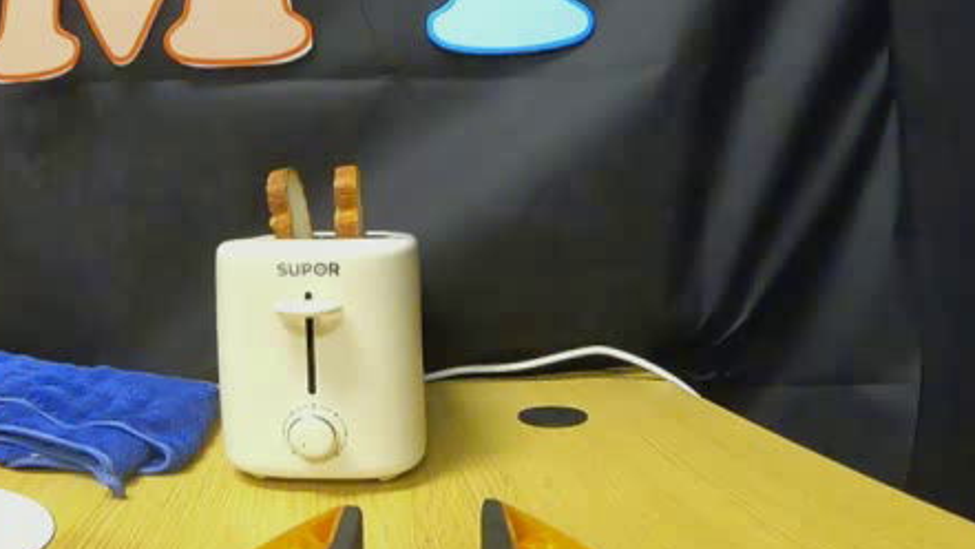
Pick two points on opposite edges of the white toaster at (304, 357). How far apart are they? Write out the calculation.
Real size: about 12.7 cm
Opposite edges: (220, 361), (421, 353)
Size in the image = sqrt((421 - 220)^2 + (361 - 353)^2) = 201 px
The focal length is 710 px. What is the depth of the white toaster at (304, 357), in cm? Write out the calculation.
Depth = focal length * real size / size in the image = 710 * 12.7 / 201 = 44.9 cm
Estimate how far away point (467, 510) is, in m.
0.380
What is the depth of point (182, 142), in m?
0.726
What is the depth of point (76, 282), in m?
0.724
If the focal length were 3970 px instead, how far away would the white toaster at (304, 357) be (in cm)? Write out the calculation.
Depth = focal length * real size / size in the image = 3970 * 12.7 / 201 = 250.8 cm
